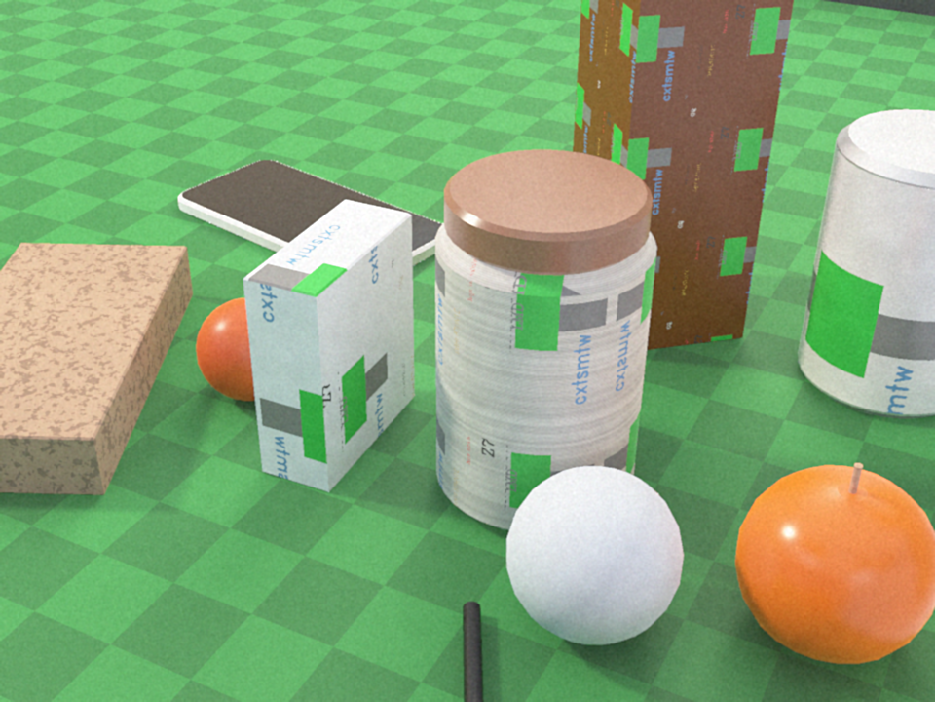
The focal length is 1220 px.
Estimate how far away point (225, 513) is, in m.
0.454
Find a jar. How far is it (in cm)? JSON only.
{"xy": [539, 324], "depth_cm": 39.1}
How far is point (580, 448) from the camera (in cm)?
42.0
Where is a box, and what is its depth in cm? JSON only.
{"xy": [332, 341], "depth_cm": 43.8}
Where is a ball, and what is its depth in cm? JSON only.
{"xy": [594, 555], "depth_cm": 36.7}
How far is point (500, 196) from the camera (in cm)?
40.1
